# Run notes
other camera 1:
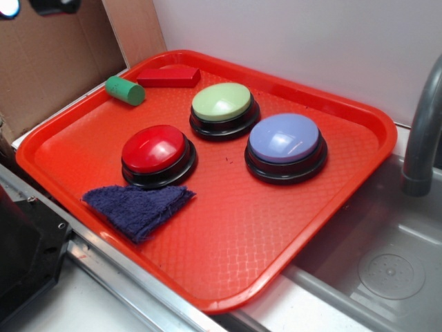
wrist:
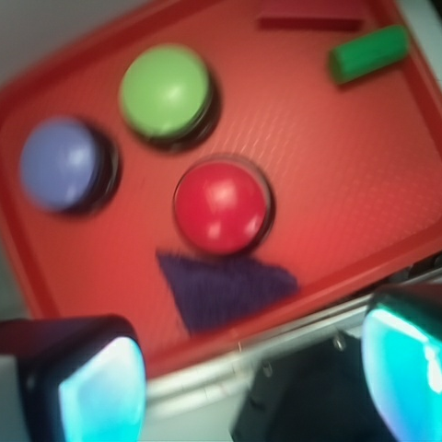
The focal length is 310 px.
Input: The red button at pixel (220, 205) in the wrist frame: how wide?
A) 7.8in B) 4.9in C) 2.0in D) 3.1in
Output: D
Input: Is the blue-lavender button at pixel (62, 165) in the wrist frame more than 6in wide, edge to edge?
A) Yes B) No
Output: B
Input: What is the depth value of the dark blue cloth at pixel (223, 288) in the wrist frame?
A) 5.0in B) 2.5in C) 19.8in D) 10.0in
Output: D
